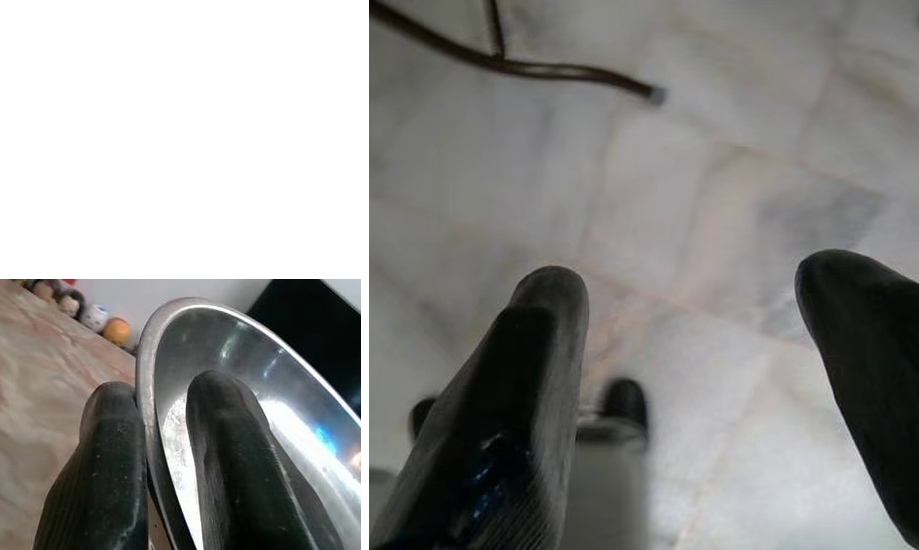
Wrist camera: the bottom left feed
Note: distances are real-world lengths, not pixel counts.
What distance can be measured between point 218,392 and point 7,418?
33.5 centimetres

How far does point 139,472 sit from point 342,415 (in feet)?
0.614

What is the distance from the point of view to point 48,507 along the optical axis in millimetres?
65

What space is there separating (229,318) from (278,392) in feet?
0.192

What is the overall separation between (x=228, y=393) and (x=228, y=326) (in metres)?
0.099

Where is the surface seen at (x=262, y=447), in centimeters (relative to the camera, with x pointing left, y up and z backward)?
(-1.4, -0.6, -7.1)

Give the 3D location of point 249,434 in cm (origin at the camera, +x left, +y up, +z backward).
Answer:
(-1.2, -0.4, -7.4)

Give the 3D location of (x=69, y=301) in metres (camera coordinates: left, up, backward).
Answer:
(0.397, 0.402, -1.344)

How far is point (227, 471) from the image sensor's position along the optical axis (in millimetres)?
69

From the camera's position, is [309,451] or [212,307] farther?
[309,451]

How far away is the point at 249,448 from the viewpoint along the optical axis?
0.070 metres

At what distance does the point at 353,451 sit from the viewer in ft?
0.745

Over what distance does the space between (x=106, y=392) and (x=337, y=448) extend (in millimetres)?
171

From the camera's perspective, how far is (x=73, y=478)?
0.065 m

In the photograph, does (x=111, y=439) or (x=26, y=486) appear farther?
(x=26, y=486)

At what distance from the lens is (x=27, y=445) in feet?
1.189

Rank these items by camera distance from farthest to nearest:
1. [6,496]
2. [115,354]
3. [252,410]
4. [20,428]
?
[115,354], [20,428], [6,496], [252,410]

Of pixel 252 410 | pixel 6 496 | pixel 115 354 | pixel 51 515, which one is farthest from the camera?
pixel 115 354

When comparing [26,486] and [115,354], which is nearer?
[26,486]

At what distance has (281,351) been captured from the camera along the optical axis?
0.215 m

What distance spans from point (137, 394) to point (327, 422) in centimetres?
16.0

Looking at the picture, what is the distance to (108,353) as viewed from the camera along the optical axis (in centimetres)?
79.0

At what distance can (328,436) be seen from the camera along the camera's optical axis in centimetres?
22.7
